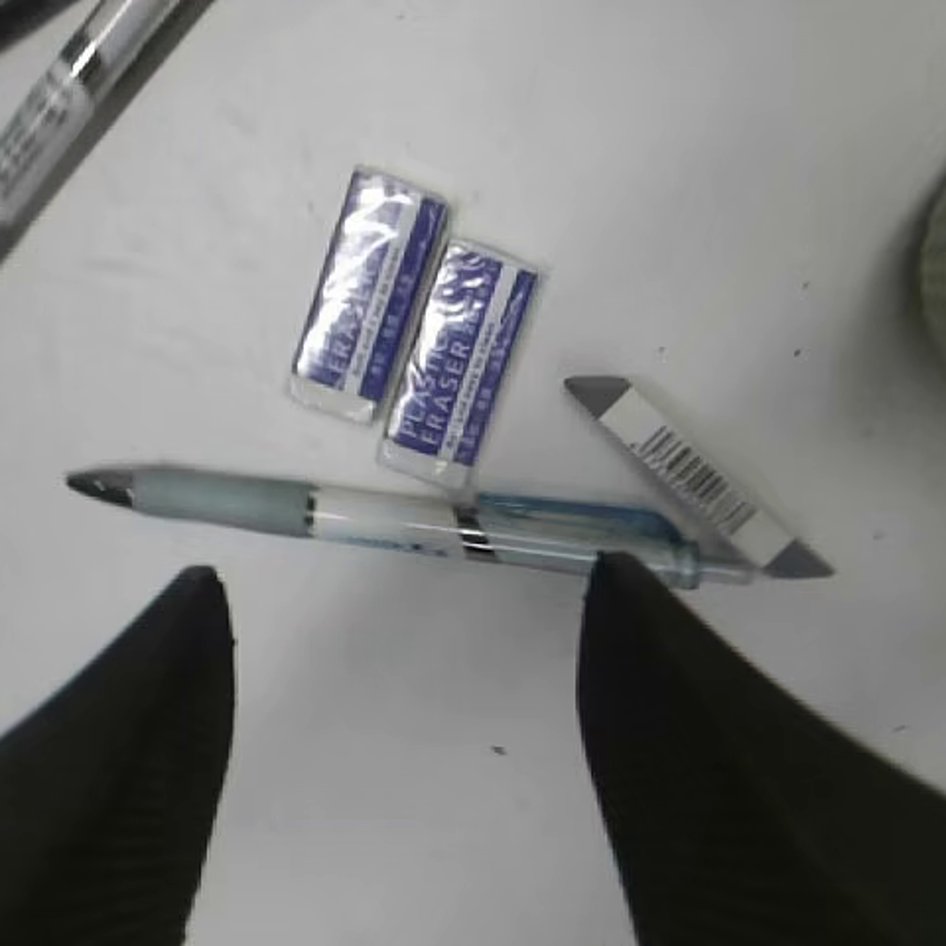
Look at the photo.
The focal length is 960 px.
Operator: After a 2.2 inches push forward along its pointing axis, is the end effector still shy of the pale-blue pen seen at (377, 517)? True or false?
Robot: True
Operator: Compute the lateral displacement of the pale-blue pen seen at (377, 517) from the center of the fingertips. Give it in inches. Leave out the unit. Positive means right.
Robot: -0.2
